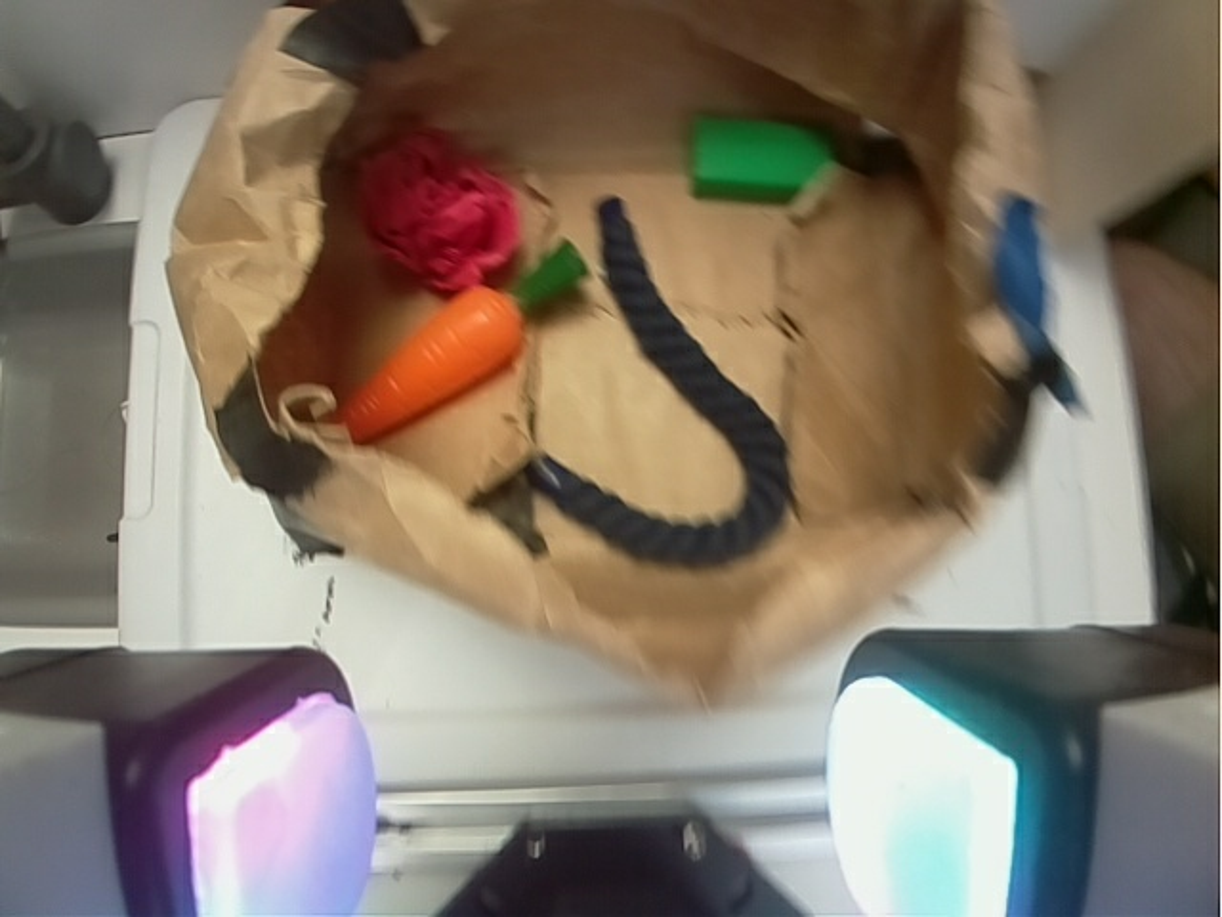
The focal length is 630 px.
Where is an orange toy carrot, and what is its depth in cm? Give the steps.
Position in the image: (468, 342)
Edges: (441, 311), (487, 377)
Apparent size = sqrt((487 - 441)**2 + (377 - 311)**2) = 80 px
Physical size ~ 2.9 cm
Depth = focal length * physical size / apparent size = 630 * 2.9 / 80 = 22.8 cm
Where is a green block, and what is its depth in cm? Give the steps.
Position in the image: (745, 161)
Edges: (691, 156), (824, 166)
Apparent size = sqrt((824 - 691)**2 + (166 - 156)**2) = 133 px
Physical size ~ 5.7 cm
Depth = focal length * physical size / apparent size = 630 * 5.7 / 133 = 27.0 cm
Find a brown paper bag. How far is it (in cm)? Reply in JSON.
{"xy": [842, 304], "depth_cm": 26.1}
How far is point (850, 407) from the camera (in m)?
0.257
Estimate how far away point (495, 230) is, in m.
0.238
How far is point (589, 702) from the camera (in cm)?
24.3
